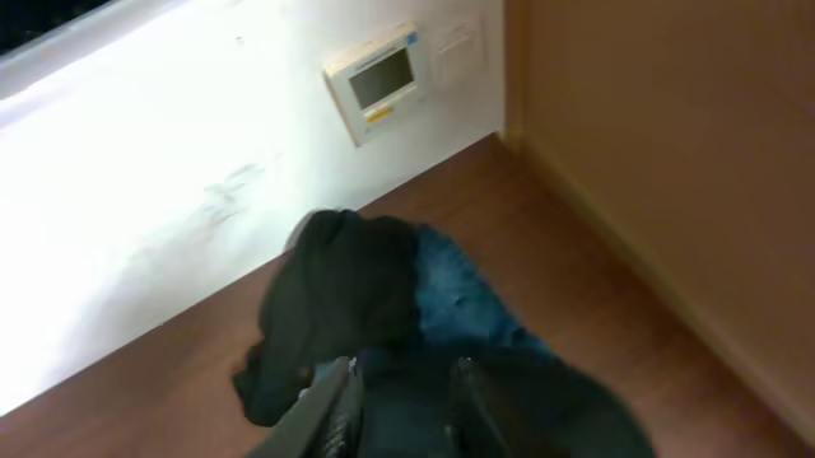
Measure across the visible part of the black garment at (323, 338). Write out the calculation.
True span ≈ 31.3 cm
Edge pixels: (273, 425), (394, 219)
Apparent span = √((394 - 273)² + (425 - 219)²) = 239 px
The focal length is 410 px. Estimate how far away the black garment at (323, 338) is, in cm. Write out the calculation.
Depth = focal length · true span / apparent span = 410 · 31.3 / 239 = 53.7 cm
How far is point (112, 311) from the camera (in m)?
0.59
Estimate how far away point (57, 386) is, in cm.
63.8
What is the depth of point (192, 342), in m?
0.63
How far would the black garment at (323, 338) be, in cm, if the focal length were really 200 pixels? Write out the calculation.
Depth = focal length · true span / apparent span = 200 · 31.3 / 239 = 26.2 cm
